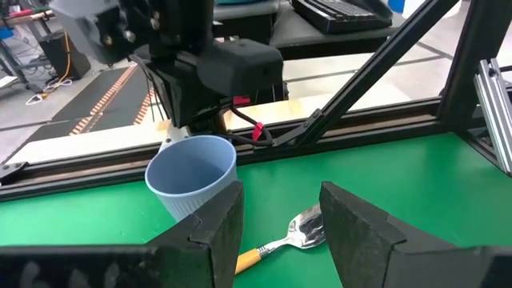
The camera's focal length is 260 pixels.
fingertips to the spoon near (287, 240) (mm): 175
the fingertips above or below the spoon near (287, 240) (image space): above
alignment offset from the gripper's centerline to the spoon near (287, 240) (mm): right 19 and down 126
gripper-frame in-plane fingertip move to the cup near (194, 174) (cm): left 8 and down 6
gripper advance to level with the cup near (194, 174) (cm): 15
